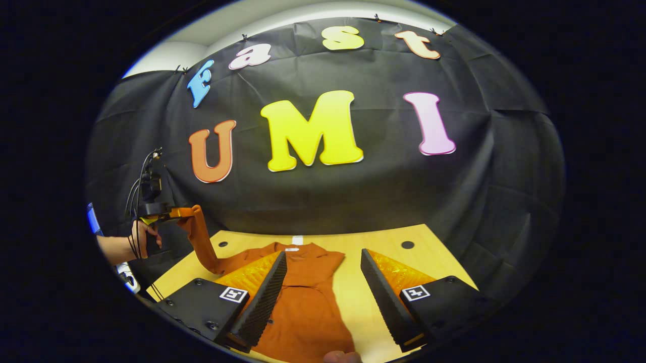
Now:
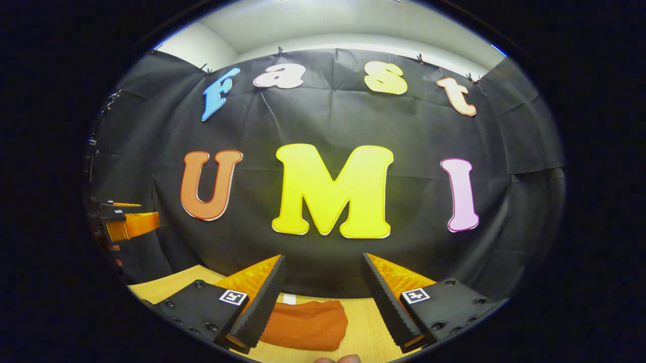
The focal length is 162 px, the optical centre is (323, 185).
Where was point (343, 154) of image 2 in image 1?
[312, 101]
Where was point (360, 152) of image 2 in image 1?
[325, 96]
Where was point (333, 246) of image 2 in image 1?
[318, 175]
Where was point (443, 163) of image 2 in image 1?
[406, 96]
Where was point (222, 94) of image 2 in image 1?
[205, 83]
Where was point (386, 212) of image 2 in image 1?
[355, 138]
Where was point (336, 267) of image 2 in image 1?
[326, 193]
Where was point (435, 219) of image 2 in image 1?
[404, 143]
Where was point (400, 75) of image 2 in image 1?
[356, 33]
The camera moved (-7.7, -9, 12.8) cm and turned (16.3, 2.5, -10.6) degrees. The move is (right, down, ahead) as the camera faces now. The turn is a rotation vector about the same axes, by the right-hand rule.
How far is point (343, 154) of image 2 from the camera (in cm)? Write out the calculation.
In image 1: (312, 101)
Lens distortion: too large to triangulate
Estimated depth ≈ 48.5 cm
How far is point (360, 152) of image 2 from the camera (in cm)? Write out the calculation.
In image 1: (325, 96)
Lens distortion: too large to triangulate
Estimated depth ≈ 47.9 cm
